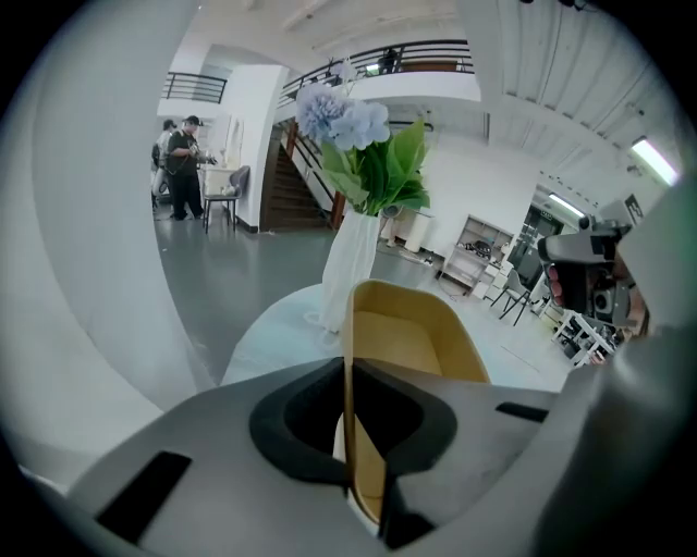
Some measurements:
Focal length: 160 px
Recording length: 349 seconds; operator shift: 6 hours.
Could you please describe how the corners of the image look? The corners are dark, as the wide, fisheye-like view fades to black there.
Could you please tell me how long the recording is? The recording is 349 seconds long.
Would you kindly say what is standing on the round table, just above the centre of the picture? It is a white vase holding pale blue flowers and green leaves.
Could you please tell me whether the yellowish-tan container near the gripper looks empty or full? The yellowish-tan container looks empty.
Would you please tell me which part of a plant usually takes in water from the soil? The roots usually take in water from the soil.
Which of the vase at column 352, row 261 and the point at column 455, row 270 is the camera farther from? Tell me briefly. the point at column 455, row 270
